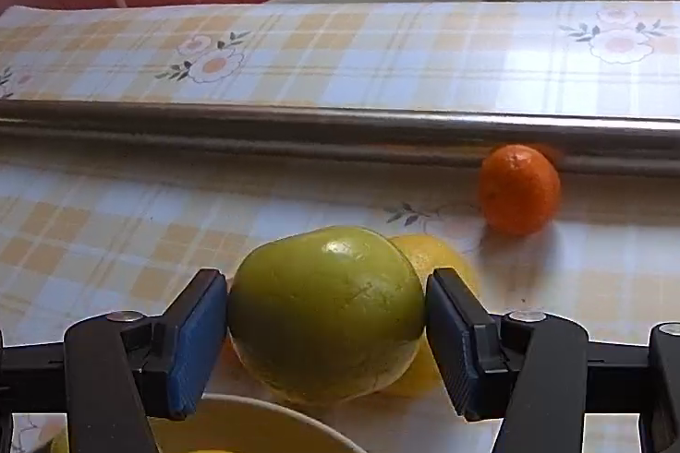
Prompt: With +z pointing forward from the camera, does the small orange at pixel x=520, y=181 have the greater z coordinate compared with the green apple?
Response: yes

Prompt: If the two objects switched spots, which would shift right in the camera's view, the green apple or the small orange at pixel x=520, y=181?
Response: the green apple

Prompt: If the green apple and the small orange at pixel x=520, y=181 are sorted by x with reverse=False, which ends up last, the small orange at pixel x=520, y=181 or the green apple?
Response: the small orange

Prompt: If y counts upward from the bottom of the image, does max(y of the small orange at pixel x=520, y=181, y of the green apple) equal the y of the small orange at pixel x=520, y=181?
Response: yes

